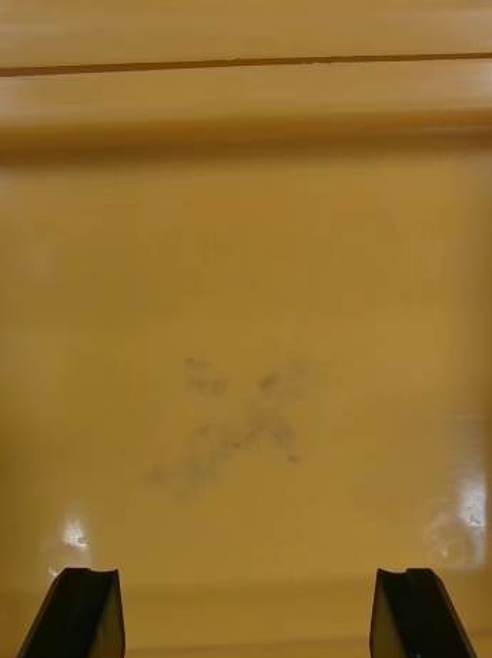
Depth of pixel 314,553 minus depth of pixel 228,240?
The gap is 4.6 cm.

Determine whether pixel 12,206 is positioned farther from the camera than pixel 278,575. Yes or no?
No

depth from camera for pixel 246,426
The depth is 27.3 cm.

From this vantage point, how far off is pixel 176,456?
Estimated at 27.6 cm.

